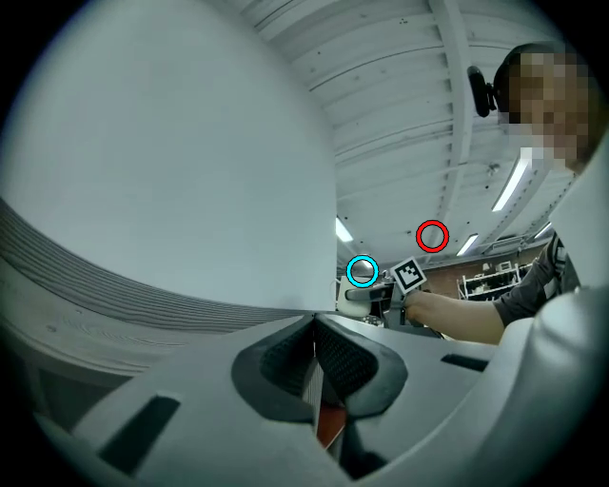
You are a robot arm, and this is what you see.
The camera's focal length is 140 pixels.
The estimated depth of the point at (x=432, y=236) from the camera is 108 inches.
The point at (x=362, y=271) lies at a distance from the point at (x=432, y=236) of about 98 inches.
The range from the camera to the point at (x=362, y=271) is 184 inches.
